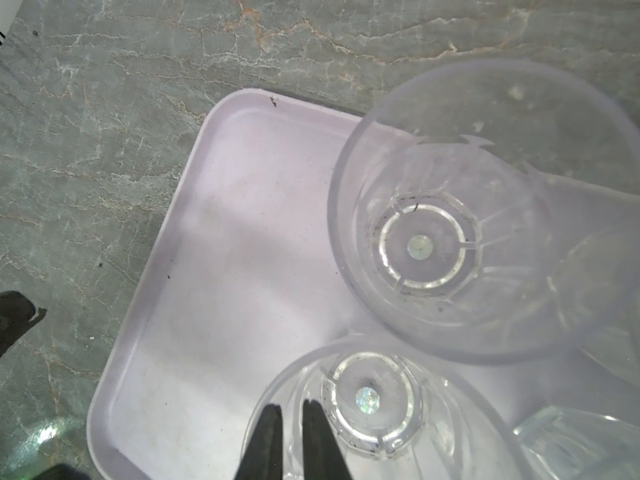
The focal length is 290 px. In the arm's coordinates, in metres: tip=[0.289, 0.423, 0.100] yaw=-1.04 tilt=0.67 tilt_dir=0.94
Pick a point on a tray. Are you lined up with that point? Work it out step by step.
Tray: at (236, 287)
Where the gripper would land if lowered straight down: (328, 361)
Offset right in the image ≈ -0.062 m
Offset up in the image ≈ 0.042 m
Image right, in the arm's axes = (cos(yaw), sin(yaw)) = (cos(-1.04), sin(-1.04)) = (0.506, -0.862)
Image up, in the arm's axes = (-sin(yaw), cos(yaw)) = (0.862, 0.506)
Move = offset right * image right + offset up * image up = -0.062 * (0.506, -0.862) + 0.042 * (0.862, 0.506) = (0.005, 0.075) m
New position = tip + move = (0.289, 0.423) + (0.005, 0.075) = (0.294, 0.498) m
Length of the move = sqrt(0.005^2 + 0.075^2) = 0.075 m
Lined up (within 0.02 m)? 0.075 >= 0.02, so no
